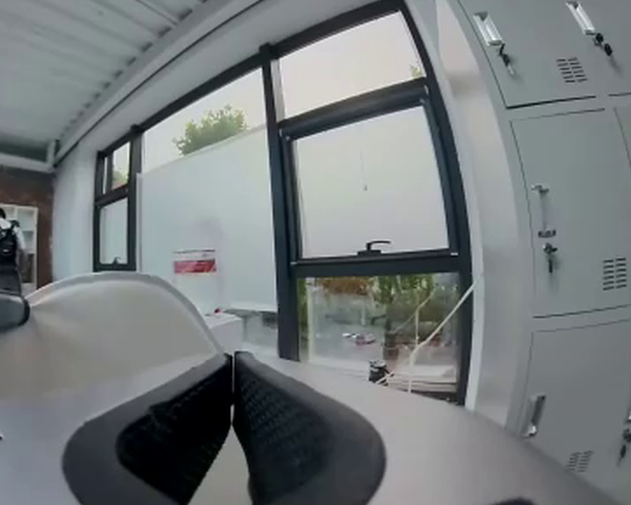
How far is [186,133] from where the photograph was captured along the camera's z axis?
2.000 m

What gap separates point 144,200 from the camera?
2.212 meters

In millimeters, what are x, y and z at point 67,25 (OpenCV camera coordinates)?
(-1769, -1750, 958)

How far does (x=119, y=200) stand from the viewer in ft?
7.707

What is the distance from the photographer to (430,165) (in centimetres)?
132.1

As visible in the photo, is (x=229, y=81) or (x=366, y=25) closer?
(x=366, y=25)

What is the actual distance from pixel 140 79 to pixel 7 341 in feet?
8.409

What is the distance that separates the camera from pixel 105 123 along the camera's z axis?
2004 millimetres

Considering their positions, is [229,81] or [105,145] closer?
[229,81]

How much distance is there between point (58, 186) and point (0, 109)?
1400 millimetres

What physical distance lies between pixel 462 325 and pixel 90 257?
12.187 feet

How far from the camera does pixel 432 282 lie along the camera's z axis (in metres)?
1.381

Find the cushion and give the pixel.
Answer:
(88, 322)

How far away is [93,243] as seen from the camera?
8.375 feet

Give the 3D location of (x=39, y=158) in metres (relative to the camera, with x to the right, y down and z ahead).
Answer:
(-4.001, -1.337, 2.336)

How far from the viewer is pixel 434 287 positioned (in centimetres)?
138.1

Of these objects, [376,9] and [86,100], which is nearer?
[376,9]

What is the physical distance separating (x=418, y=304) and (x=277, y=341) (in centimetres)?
88.1
